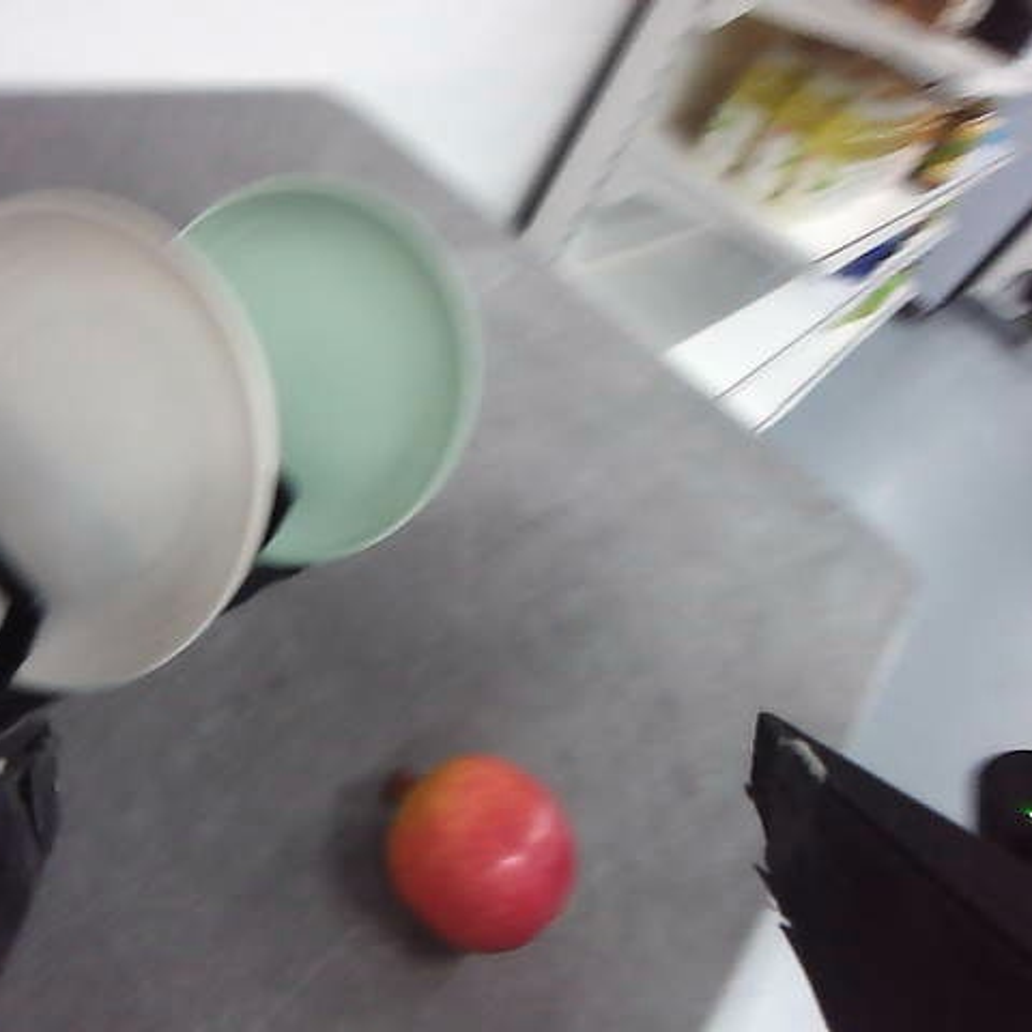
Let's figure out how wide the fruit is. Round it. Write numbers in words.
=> eight centimetres
